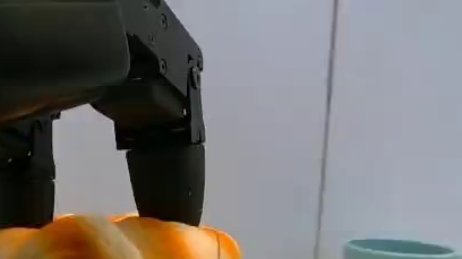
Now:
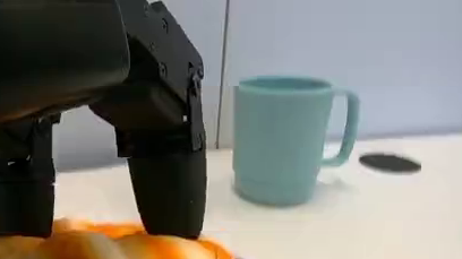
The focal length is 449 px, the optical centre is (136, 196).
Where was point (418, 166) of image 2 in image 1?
out of view
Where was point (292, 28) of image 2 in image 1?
[389, 193]
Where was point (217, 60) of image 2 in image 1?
[314, 220]
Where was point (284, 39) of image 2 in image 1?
[382, 203]
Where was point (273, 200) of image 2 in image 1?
out of view
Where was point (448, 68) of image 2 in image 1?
out of view
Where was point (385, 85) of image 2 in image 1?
out of view
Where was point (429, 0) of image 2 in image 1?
out of view
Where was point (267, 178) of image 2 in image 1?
out of view
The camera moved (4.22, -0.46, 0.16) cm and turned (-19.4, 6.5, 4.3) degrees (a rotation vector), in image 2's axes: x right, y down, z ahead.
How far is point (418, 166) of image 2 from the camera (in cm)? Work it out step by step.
Match in image 1: out of view, so can't triangulate
Estimated depth ≈ 42.2 cm
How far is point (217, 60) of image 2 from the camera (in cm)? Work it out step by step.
Match in image 1: (314, 220)
Lens distortion: small
With the camera's turn undone = (314, 220) rotated by (19.4, -6.5, -4.3) degrees = (259, 54)
Parallax in x = 259 - 217 = 42 px
Pixels from centre = 259 - 136 = 123 px
Depth = (focal length * move right - pixels from centre * move ahead) / parallax = (449 * 4.22 - 123 * 0.16) / 42 = (1894.78 - 19.68) / 42 = 1875.1 / 42 = 44.6 cm
